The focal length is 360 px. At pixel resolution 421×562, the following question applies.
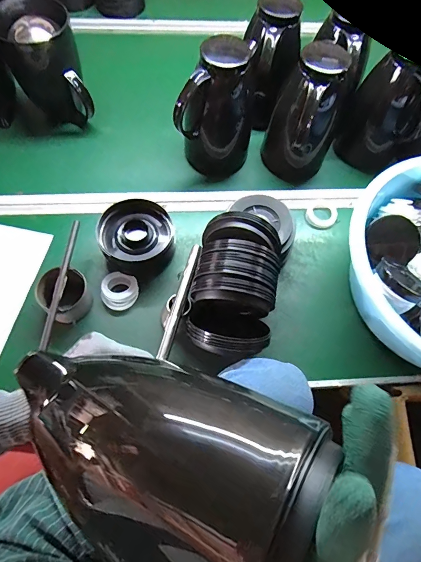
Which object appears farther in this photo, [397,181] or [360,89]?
[360,89]

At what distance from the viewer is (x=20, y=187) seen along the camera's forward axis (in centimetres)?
71.9

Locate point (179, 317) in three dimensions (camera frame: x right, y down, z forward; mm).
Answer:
(-46, 54, 537)

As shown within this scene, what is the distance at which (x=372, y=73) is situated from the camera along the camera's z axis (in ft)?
2.115

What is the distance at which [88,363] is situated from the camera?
0.875 feet

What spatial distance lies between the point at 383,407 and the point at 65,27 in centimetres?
74.8

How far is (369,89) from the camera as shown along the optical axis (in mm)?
656

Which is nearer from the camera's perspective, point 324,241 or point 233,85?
point 233,85

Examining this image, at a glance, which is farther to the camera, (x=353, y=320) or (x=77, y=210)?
(x=77, y=210)

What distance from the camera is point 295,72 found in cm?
59.7

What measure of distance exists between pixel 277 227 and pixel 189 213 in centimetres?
18.8

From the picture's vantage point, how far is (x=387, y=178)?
557 mm

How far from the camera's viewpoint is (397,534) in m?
0.382

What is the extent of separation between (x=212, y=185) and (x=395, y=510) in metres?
0.603

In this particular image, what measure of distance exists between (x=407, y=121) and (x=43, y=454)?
0.753 m

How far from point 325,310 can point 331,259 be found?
99mm

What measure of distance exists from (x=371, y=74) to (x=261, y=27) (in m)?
0.213

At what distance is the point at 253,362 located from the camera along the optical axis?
483 mm

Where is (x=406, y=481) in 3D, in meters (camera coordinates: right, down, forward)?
(0.223, 0.229, 0.412)

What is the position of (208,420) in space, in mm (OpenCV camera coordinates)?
(-2, 119, 306)

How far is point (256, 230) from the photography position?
541 millimetres
